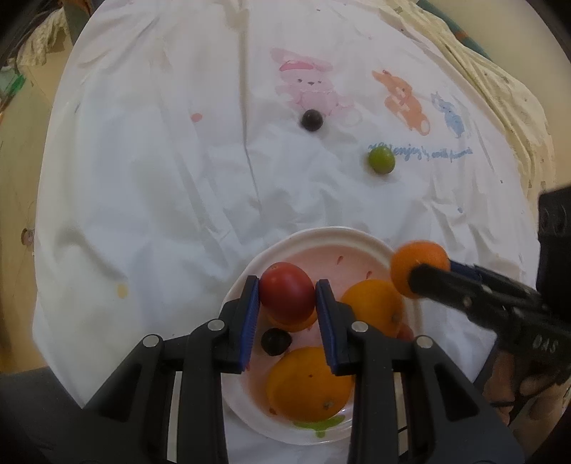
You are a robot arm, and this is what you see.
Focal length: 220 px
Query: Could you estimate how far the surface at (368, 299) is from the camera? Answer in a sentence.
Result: The range from the camera to the surface at (368, 299) is 15 cm.
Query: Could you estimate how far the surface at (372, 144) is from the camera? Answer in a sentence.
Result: The range from the camera to the surface at (372, 144) is 24 cm.
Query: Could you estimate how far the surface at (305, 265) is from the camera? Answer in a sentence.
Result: The range from the camera to the surface at (305, 265) is 18 cm.
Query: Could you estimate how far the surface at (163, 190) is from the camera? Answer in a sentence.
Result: The range from the camera to the surface at (163, 190) is 15 cm.
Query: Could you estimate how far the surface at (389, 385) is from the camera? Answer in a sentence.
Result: The range from the camera to the surface at (389, 385) is 5 cm.
